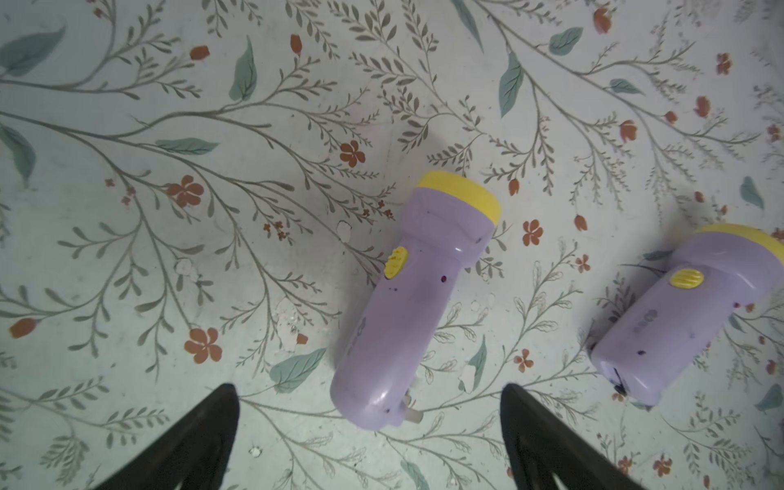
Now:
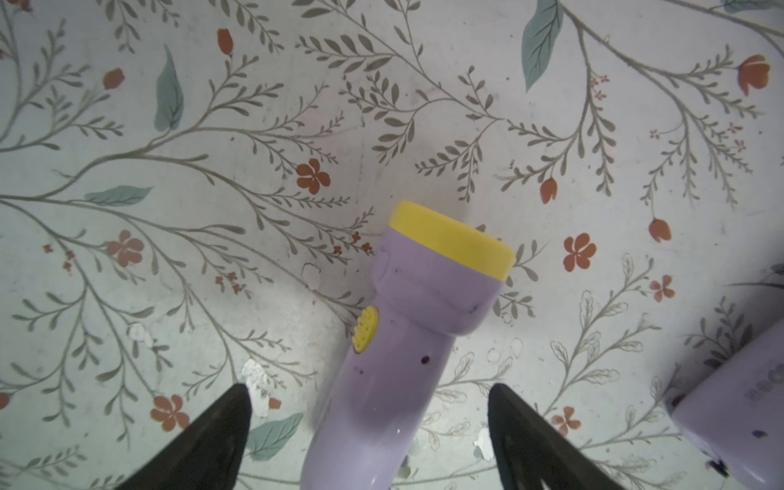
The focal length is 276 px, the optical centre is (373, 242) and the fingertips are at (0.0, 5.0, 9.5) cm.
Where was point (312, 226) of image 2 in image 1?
[348, 191]
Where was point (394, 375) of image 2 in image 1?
[420, 291]
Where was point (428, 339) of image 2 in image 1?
[446, 263]
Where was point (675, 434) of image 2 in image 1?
[593, 373]
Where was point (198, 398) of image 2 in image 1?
[233, 332]
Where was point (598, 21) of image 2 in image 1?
[544, 82]
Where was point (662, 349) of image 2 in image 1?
[583, 307]
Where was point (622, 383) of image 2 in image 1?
[559, 332]
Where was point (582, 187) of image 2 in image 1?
[534, 187]
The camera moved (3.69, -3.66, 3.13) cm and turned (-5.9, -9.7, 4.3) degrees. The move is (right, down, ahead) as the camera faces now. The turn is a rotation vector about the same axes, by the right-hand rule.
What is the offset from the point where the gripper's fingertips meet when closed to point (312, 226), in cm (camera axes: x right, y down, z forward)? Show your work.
Same point in image 1: (348, 191)
Lens distortion: small
Corrected for the turn = (348, 191) rotated by (5.9, 9.7, -4.3) degrees = (390, 161)
Disparity in x = 390 - 312 = 78 px
Pixels from centre = 390 - 373 = 17 px
Depth = (focal length · move right - pixels from centre · move ahead) / disparity = (276 · 3.69 - 17 · 3.13) / 78 = (1018.44 - 53.21) / 78 = 965.23 / 78 = 12.4 cm
Right of the camera = (x - centre x) · depth / focal length = (312 - 373) · 12.4 / 276 = -2.7 cm
Down from the camera = (y - centre y) · depth / focal length = (226 - 242) · 12.4 / 276 = -0.7 cm
Offset = (right, down, depth) - fingertips = (-2.7, -0.7, 12.4) - (0.0, 5.0, 9.5) = (-2.7, -5.7, 2.9) cm
Between the fingers? no
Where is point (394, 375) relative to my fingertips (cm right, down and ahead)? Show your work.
Same point in image 1: (420, 291)
Lens distortion: small
Corrected for the turn = (420, 291) rotated by (5.9, 9.7, -4.3) degrees = (472, 258)
Disparity in y = 258 - 375 = -117 px
Pixels from centre = 258 - 242 = 16 px
Depth = (focal length · move down - pixels from centre · move ahead) / disparity = (276 · (-3.66) - 16 · 3.13) / (-117) = (-1010.16 - 50.08) / (-117) = -1060.24 / (-117) = 9.1 cm
Right of the camera ≈ 0.7 cm
Down from the camera ≈ 4.1 cm
Offset = (right, down, depth) - fingertips = (0.7, 4.1, 9.1) - (0.0, 5.0, 9.5) = (0.7, -0.9, -0.4) cm
Between the fingers? maybe
